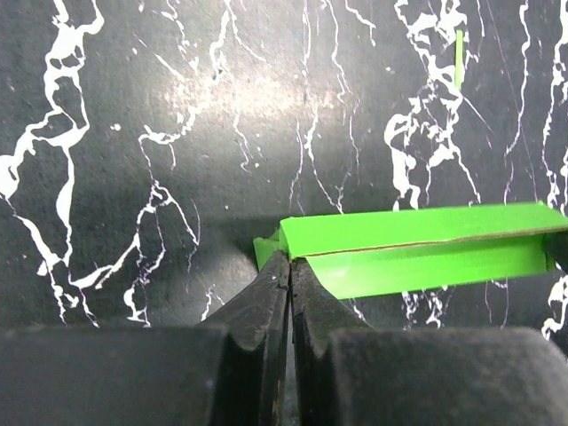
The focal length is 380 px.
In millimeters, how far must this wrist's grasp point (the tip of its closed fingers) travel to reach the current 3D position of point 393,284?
44

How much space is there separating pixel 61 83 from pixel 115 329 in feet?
0.64

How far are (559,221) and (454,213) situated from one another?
0.04m

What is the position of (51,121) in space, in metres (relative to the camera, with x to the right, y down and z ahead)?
(-0.114, -0.045, 0.191)

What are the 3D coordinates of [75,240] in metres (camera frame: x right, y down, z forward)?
(-0.109, 0.015, 0.202)

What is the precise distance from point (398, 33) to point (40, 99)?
200mm

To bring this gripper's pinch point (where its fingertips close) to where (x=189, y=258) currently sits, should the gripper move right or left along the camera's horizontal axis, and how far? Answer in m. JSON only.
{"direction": "left", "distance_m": 0.055}

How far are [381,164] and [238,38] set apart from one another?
11.2 cm

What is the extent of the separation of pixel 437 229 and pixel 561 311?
0.24m

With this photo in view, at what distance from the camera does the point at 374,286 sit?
153 millimetres

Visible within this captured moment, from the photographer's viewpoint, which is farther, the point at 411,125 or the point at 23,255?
the point at 411,125

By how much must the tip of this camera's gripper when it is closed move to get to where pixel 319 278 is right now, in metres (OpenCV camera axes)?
(0.012, 0.006, 0.001)

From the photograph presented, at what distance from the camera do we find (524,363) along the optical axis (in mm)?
31

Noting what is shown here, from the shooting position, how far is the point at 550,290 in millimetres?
297

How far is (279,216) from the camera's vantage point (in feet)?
0.75

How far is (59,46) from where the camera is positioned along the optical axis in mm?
187

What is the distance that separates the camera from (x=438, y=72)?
242mm

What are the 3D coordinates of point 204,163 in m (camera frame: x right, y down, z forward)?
(-0.043, -0.027, 0.213)

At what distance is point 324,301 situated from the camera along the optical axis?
9.6 centimetres

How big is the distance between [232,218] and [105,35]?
0.11 metres

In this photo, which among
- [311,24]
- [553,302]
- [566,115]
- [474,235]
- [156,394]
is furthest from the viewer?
[553,302]

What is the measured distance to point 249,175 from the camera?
221 mm

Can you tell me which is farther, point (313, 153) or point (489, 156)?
point (489, 156)

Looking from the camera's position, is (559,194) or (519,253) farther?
(559,194)

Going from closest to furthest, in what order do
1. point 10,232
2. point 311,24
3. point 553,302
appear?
1. point 10,232
2. point 311,24
3. point 553,302

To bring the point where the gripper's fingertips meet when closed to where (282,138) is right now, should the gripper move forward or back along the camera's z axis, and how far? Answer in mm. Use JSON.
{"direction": "forward", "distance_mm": 73}

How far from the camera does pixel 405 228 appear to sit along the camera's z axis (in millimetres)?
153
